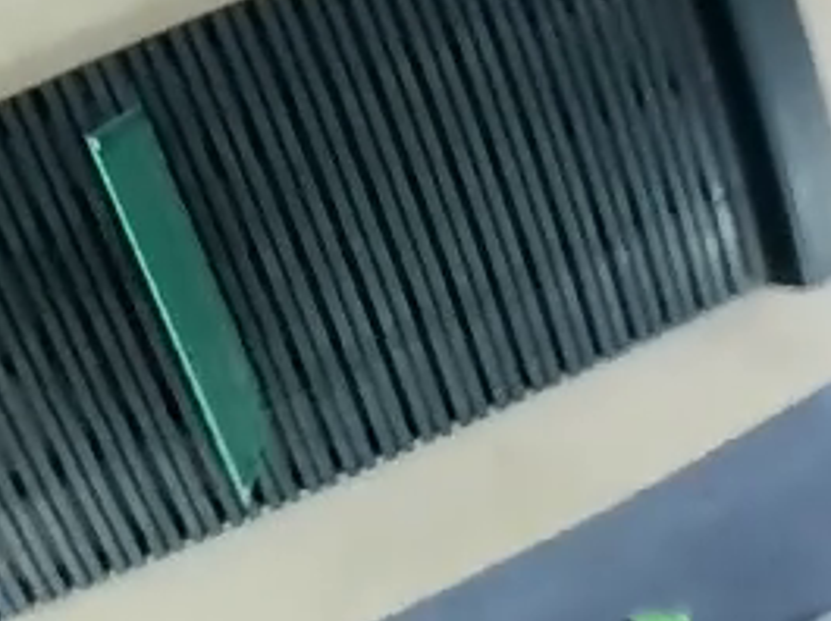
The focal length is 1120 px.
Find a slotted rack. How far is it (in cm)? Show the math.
Position in the image: (544, 136)
Opposite edges: (113, 51), (304, 495)
Apparent size = sqrt((304 - 113)^2 + (495 - 51)^2) = 483 px
Physical size ≈ 17.8 cm
Distance = focal length * physical size / apparent size = 1120 * 17.8 / 483 = 41.3 cm
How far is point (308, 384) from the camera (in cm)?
41.1
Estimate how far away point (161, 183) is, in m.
0.372
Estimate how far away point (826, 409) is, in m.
1.543
